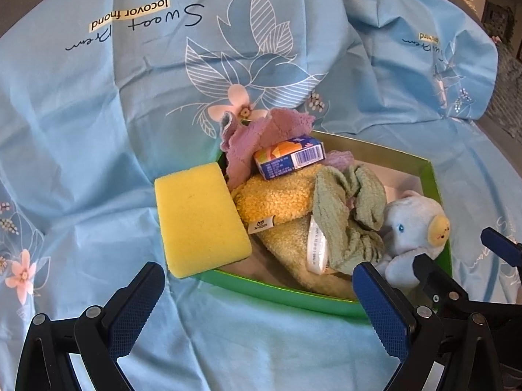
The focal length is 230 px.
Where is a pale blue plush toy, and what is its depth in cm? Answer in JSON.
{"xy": [409, 225], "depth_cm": 17.3}
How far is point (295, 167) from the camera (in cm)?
23.8
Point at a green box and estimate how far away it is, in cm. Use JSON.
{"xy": [298, 295], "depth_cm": 16.5}
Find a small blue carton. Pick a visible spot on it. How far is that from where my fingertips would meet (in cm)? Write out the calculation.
Where the fingertips would meet: at (258, 256), depth ~ 13.1 cm
Small blue carton: at (289, 157), depth ~ 23.4 cm
Ahead = object depth - fingertip depth = 23.4 - 13.1 = 10.3 cm
Right of the fingertips ~ 3.2 cm
Down from the fingertips ~ -7.6 cm
Total distance = sqrt(ahead**2 + right**2 + down**2) = sqrt(10.3**2 + 3.2**2 + (-7.6)**2) = 13.2 cm
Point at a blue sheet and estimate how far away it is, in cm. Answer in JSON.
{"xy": [77, 130], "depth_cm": 20.1}
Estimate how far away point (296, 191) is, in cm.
18.9
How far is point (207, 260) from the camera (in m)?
0.15
